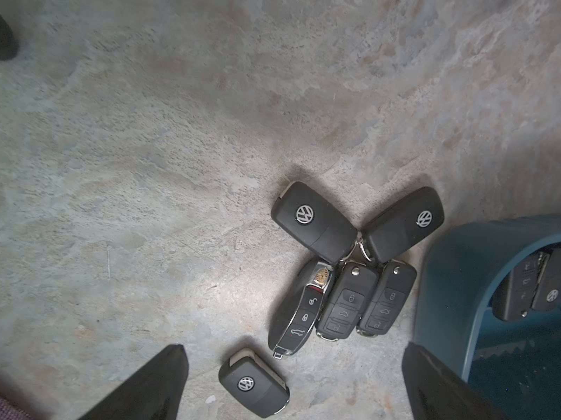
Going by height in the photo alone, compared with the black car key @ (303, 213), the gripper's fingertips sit lower.
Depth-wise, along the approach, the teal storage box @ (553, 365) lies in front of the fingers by 0.096 metres.
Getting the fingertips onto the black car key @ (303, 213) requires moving 0.005 metres right, 0.021 metres up and 0.079 metres forward.
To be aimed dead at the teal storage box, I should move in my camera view down.
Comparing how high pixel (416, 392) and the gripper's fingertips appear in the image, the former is lower.
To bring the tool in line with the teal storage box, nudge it right.
